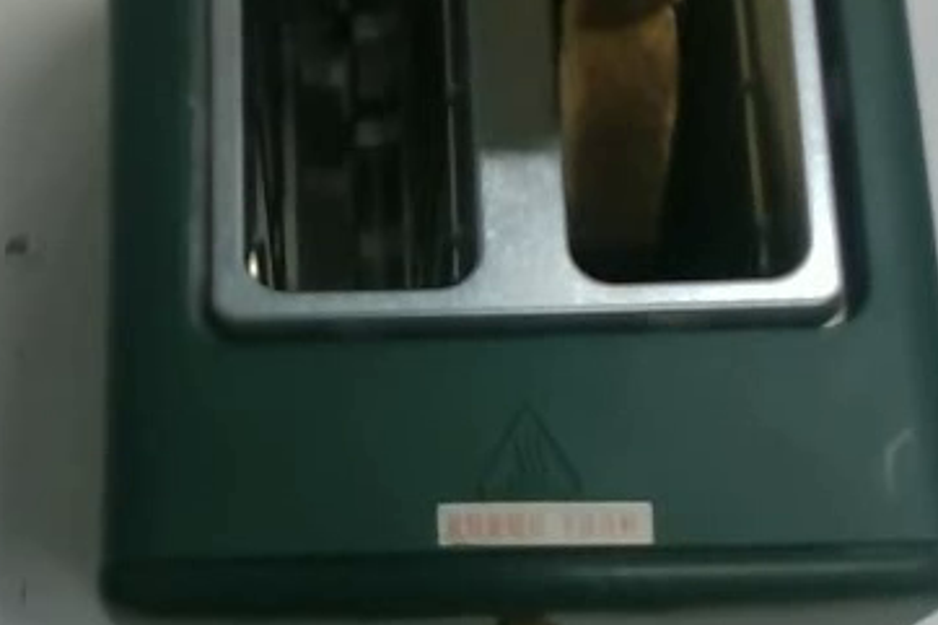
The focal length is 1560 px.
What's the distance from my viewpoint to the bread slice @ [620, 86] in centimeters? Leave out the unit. 22.7
